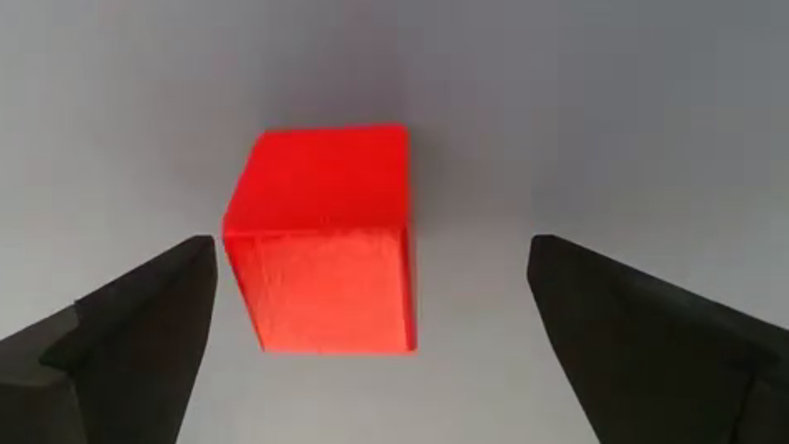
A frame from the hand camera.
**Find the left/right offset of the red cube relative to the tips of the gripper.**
left: 1.0 cm

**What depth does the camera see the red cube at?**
8.3 cm

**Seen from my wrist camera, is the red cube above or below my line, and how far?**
up: 1.7 cm

